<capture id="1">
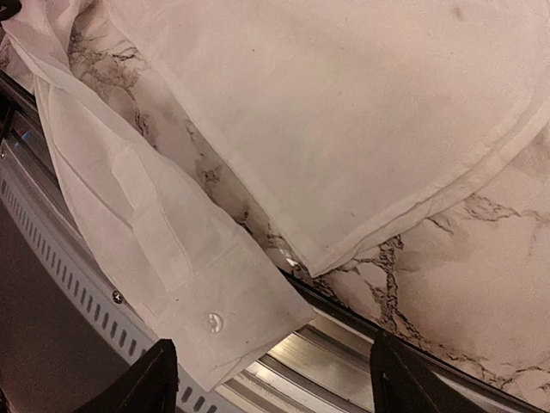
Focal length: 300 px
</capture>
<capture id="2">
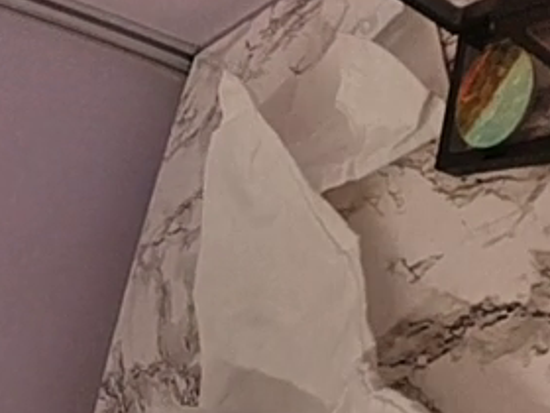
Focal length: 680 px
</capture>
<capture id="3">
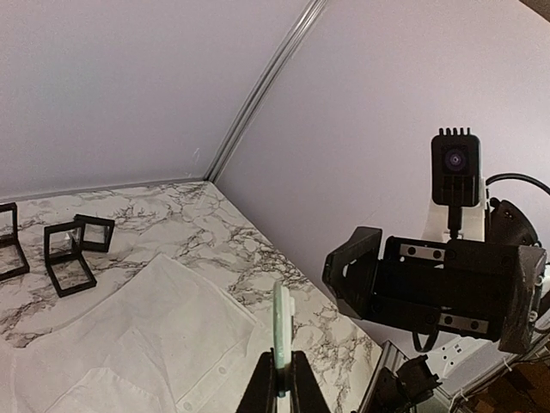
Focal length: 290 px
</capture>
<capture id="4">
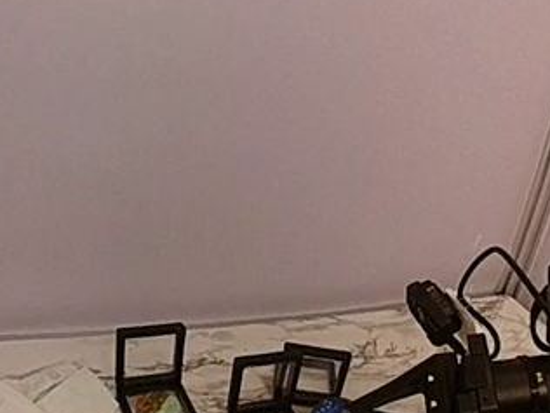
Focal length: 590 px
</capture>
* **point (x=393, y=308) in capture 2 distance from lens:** 11.3in
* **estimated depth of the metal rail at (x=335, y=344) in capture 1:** 5.7in
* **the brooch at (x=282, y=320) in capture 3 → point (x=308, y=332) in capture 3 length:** 21.9in
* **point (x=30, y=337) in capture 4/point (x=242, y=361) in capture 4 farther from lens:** point (x=30, y=337) in capture 4
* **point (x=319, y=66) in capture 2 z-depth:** 16.2in
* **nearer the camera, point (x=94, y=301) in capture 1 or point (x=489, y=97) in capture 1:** point (x=489, y=97) in capture 1
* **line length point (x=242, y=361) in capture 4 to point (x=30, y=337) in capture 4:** 10.9in
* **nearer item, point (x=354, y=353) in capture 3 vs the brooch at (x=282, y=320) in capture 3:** the brooch at (x=282, y=320) in capture 3
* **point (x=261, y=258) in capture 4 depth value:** 29.2in
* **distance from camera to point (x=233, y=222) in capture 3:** 30.5in
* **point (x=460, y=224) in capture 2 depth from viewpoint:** 10.5in
